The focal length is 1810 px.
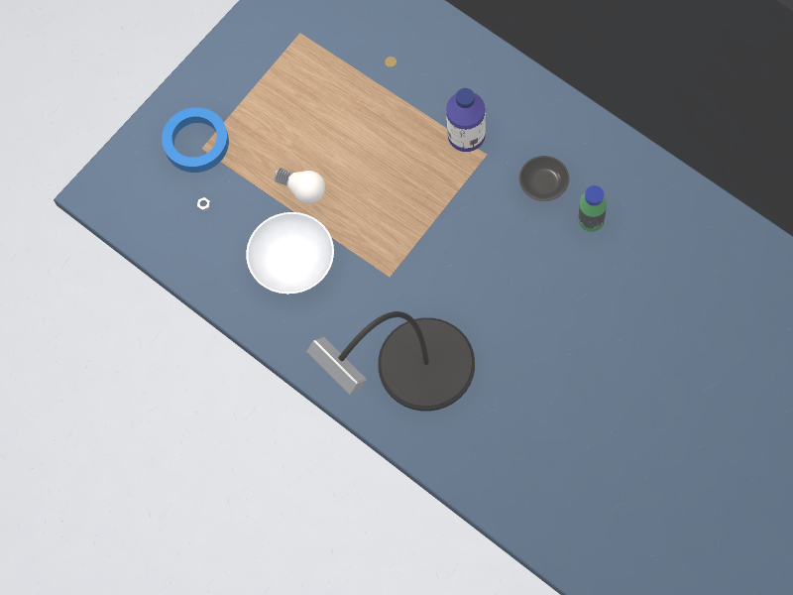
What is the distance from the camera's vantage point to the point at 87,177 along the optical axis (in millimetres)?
3052

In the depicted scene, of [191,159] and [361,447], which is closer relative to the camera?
[191,159]

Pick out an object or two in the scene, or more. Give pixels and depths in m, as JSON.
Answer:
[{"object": "bottle", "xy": [592, 209], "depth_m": 2.896}]

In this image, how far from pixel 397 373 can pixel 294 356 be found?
0.172 m

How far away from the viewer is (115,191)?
3039 millimetres

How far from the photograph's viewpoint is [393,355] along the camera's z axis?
9.490 feet

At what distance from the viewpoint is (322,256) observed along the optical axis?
2.966 metres

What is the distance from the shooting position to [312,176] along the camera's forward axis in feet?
9.754

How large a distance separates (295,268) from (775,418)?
2.643ft

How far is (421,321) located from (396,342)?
54 mm

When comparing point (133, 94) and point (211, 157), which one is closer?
point (211, 157)

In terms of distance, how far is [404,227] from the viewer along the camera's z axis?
2.988m

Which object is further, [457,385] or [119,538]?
[119,538]

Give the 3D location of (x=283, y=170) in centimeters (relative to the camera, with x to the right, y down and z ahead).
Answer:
(-18.6, -21.1, 299.8)

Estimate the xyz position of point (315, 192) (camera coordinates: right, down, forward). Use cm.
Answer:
(-13.2, -17.1, 297.1)

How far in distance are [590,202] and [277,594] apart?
111.2 cm

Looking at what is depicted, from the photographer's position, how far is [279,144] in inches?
120.23

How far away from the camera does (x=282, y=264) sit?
2973 mm
